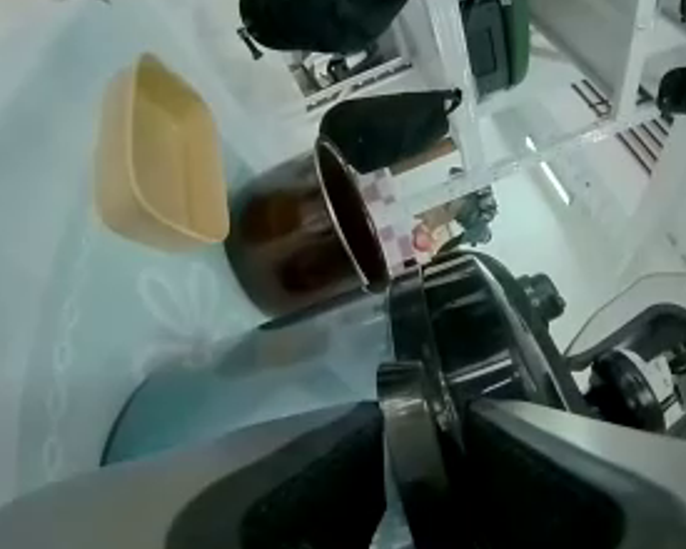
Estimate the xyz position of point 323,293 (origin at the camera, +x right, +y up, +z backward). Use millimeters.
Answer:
(-21, -20, -397)

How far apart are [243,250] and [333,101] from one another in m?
1.014

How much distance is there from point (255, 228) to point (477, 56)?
2.329 feet

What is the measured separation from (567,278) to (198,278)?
15.291ft

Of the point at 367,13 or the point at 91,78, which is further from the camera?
the point at 367,13

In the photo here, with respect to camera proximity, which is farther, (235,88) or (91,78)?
(235,88)

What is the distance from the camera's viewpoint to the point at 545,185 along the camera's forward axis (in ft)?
14.330

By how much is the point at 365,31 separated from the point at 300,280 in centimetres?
33.0

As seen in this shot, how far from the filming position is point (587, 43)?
734mm

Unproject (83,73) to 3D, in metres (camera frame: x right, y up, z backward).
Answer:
(-0.222, 0.155, -0.264)

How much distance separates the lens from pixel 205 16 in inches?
22.84

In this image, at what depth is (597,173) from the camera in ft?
11.201

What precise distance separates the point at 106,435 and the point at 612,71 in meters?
1.081

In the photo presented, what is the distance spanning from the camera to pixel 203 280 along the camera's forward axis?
1.154 ft

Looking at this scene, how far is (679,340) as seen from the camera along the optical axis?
182mm

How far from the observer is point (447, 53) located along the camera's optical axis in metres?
0.548

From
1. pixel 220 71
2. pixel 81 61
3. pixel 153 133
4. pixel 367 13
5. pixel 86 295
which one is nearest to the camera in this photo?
pixel 86 295

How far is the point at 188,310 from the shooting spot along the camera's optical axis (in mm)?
319

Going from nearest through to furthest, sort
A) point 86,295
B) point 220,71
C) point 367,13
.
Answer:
point 86,295 < point 367,13 < point 220,71

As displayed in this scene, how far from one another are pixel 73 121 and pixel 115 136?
0.129 ft

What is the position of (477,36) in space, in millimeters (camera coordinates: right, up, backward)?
(293, 542, -709)

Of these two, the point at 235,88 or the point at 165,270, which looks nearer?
the point at 165,270

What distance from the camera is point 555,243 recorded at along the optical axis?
13.737 ft
